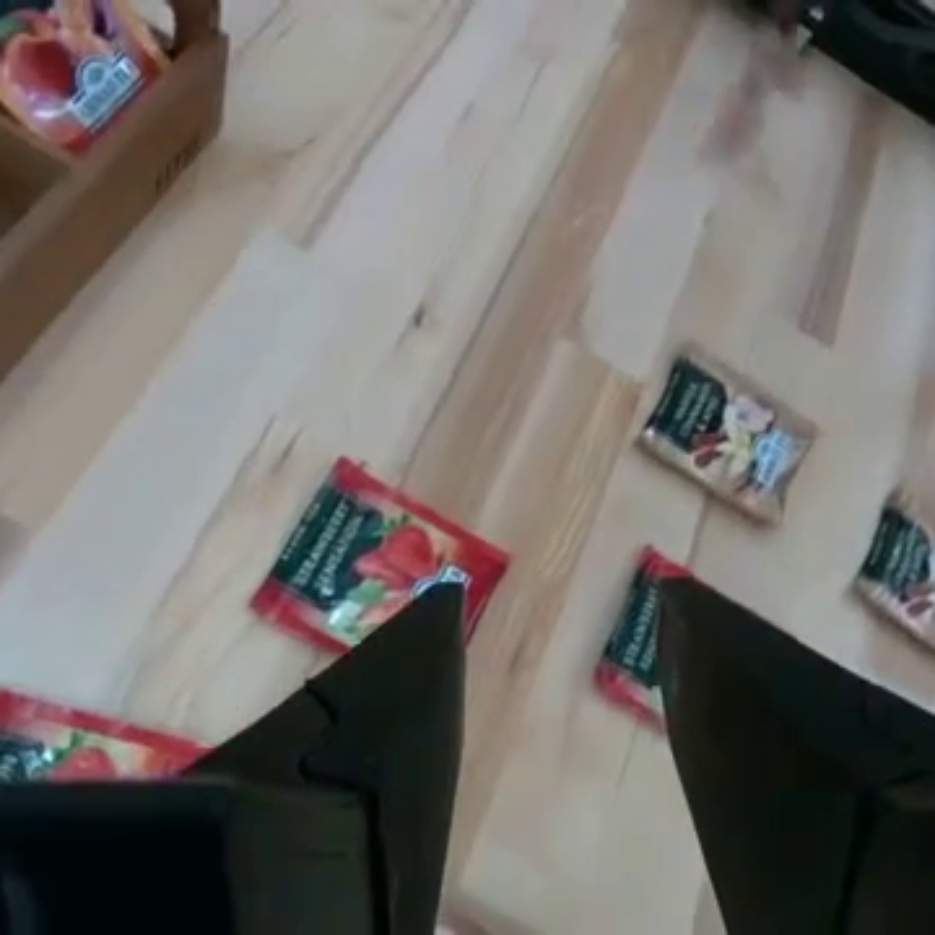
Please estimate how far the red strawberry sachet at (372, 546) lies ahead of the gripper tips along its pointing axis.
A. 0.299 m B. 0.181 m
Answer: B
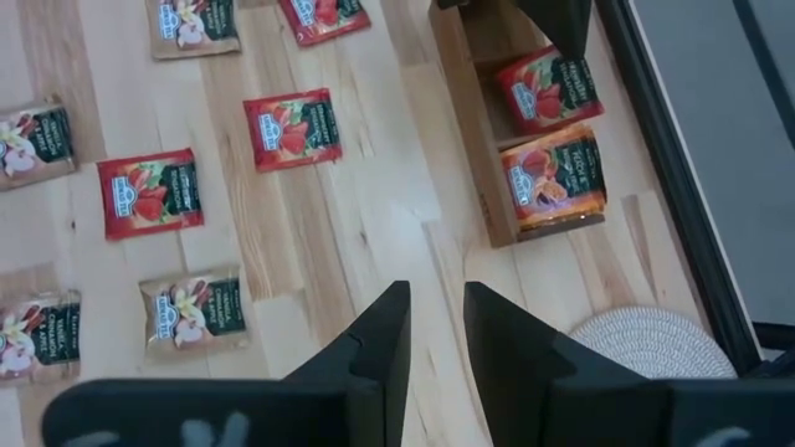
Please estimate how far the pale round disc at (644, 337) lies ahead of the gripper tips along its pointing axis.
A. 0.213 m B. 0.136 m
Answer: A
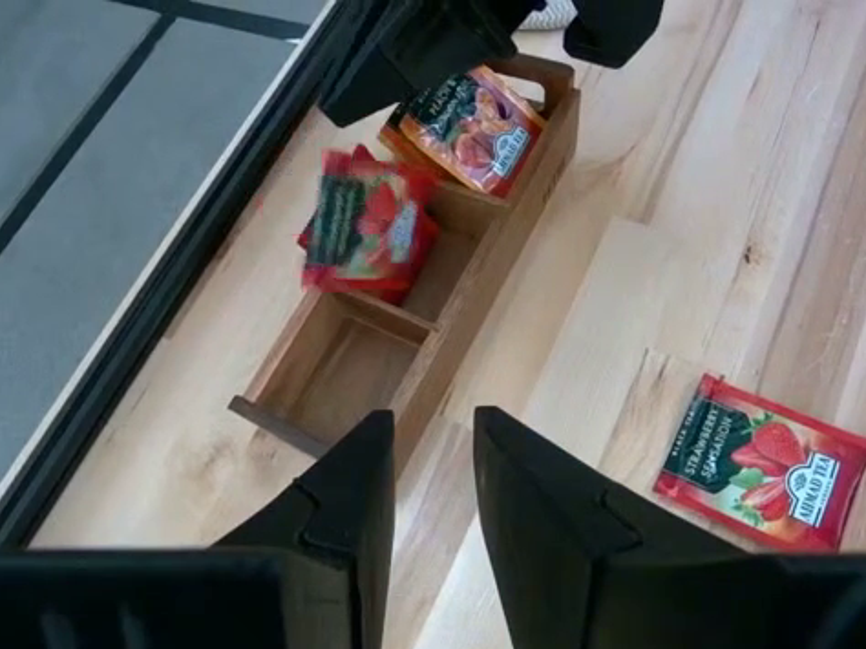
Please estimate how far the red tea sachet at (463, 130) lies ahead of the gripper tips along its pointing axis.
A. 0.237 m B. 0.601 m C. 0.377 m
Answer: A
